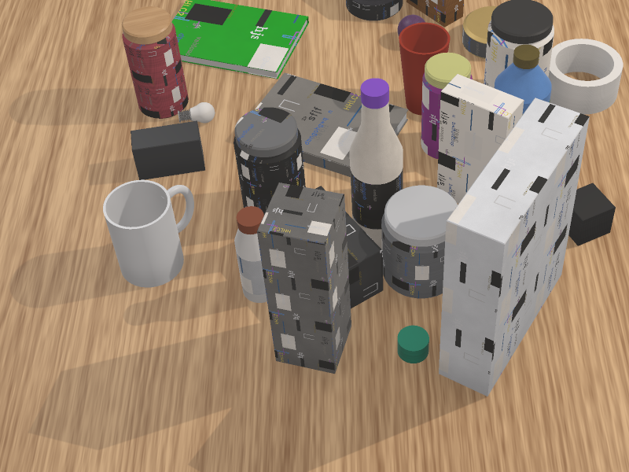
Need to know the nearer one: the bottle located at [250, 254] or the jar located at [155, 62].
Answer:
bottle
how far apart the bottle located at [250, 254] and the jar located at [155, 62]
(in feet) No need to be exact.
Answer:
1
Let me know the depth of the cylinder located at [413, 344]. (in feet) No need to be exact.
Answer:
4
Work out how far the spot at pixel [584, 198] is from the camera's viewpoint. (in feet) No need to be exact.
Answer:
4
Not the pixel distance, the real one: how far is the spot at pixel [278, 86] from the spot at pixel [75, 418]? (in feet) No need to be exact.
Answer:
2
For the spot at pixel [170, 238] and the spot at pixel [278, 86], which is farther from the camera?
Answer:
spot at pixel [278, 86]
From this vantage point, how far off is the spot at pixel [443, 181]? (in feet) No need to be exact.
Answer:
4
